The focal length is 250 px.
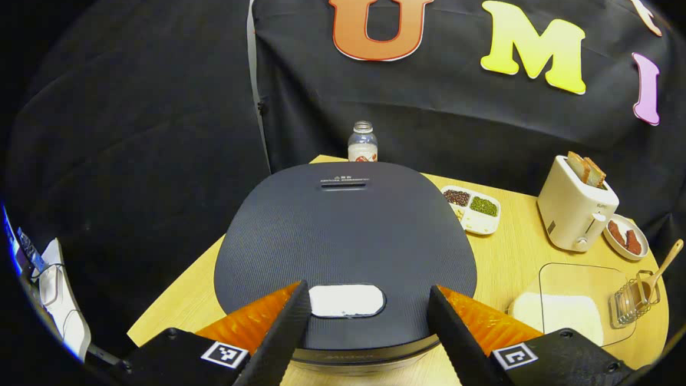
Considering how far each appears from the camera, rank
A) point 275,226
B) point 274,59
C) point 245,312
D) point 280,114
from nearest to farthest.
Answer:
point 245,312 < point 275,226 < point 274,59 < point 280,114

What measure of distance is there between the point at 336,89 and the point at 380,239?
653mm

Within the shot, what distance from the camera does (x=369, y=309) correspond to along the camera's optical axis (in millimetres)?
131

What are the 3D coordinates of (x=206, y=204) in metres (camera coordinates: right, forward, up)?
(-0.470, 0.748, -0.042)

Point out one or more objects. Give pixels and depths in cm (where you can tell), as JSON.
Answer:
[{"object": "small bottle", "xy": [363, 142], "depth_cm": 46.7}, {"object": "chopstick holder", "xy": [632, 300]}, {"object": "white divided dish", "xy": [472, 209], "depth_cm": 48.2}, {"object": "clear rice container", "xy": [565, 305]}, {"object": "white toaster", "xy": [573, 204], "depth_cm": 29.9}, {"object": "rice cooker", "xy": [346, 255], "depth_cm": 16.9}]

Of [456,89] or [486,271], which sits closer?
[486,271]

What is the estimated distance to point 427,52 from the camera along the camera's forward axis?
0.551 m

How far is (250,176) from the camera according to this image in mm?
873

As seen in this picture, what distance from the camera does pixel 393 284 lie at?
146mm

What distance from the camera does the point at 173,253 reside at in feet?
2.186

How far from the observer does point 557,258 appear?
324 millimetres

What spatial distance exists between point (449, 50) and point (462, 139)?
30.4 centimetres

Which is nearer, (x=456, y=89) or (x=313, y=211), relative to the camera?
(x=313, y=211)

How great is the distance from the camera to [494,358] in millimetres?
56

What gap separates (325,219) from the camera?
7.97 inches

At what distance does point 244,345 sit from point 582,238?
1.769 feet

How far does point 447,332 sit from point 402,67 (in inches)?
27.86

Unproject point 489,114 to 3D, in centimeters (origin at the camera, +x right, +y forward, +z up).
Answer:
(40.4, 57.0, 25.7)
